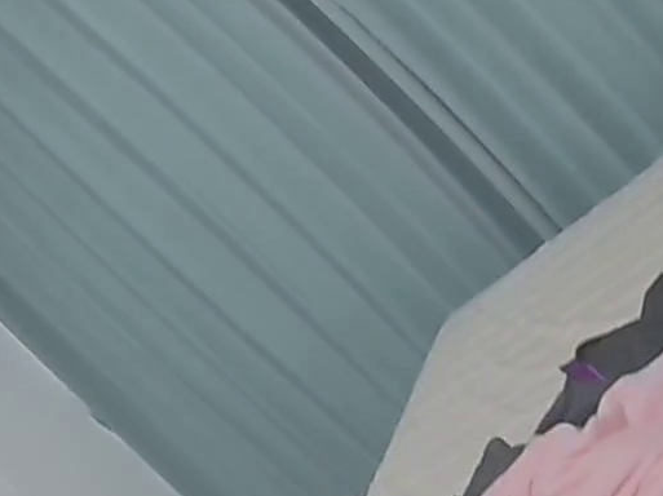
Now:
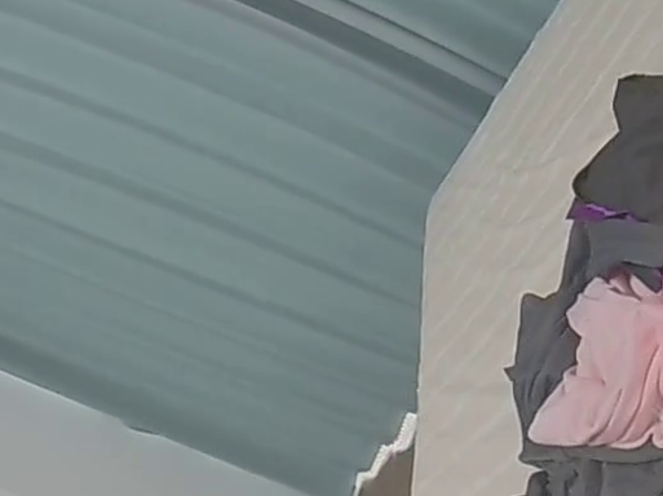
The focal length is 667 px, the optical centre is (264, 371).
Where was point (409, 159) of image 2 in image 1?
[443, 271]
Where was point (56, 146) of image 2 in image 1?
[127, 131]
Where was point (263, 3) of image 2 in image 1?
[366, 76]
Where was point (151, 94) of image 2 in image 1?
[233, 119]
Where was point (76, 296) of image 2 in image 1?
[91, 275]
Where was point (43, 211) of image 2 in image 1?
[92, 185]
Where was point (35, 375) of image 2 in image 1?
[24, 332]
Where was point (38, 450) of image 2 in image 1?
out of view
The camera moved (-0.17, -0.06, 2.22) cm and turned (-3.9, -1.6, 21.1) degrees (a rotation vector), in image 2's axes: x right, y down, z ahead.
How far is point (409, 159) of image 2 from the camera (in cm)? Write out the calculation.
In image 1: (443, 271)
Lens distortion: too large to triangulate
Depth ≈ 161.6 cm
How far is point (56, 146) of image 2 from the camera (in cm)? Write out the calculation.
In image 1: (127, 131)
Lens distortion: too large to triangulate
Depth ≈ 177.3 cm
